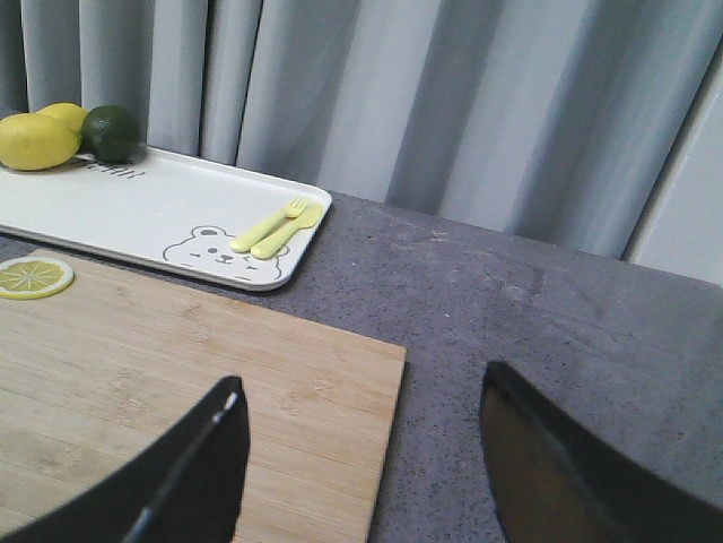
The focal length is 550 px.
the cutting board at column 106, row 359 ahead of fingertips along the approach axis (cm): 23
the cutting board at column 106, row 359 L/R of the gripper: left
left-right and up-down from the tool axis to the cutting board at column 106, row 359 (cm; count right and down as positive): (-17, 12)
